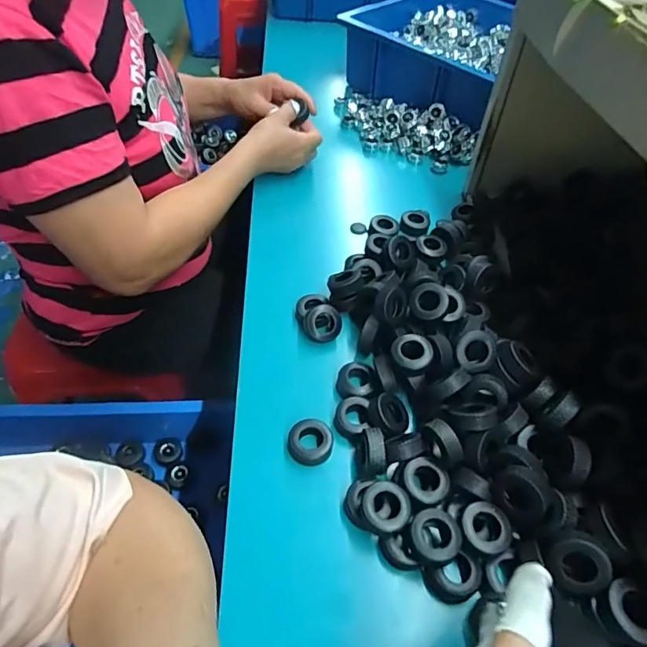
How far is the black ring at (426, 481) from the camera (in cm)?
37.2
